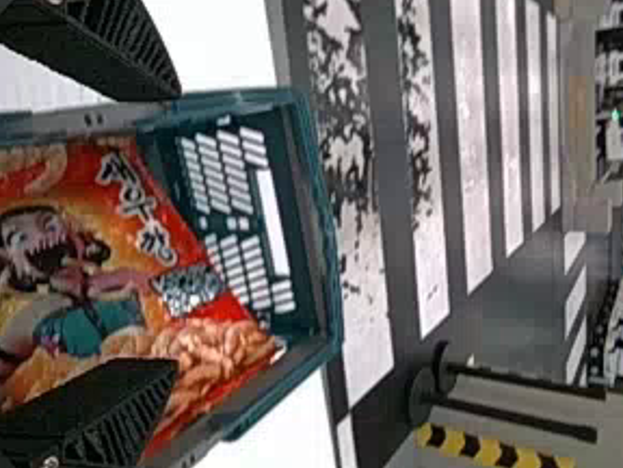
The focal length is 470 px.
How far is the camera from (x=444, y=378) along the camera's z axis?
2.789 metres

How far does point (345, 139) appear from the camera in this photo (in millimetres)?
1948

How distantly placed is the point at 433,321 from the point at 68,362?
2.632m

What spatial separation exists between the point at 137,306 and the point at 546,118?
17.837ft

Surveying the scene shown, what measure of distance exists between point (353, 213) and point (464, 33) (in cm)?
172.1

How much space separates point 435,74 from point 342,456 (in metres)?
2.046

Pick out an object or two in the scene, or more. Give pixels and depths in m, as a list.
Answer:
- snack bag (65, 263): 0.288 m
- basket (321, 222): 0.342 m

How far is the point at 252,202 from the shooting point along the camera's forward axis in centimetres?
38.6

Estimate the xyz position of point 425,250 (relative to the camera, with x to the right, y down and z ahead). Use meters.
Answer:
(0.637, 0.091, 2.577)

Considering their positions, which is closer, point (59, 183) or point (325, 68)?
point (59, 183)

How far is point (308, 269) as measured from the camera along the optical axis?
36.5 centimetres

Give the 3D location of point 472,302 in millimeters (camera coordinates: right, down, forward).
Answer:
(1134, 479, 3210)

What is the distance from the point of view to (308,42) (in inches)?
67.92

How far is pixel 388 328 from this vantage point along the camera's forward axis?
2.281m

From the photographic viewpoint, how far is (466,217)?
3058 mm

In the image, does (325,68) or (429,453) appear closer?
(325,68)

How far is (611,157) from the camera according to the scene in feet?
24.748

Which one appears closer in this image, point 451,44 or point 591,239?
point 451,44
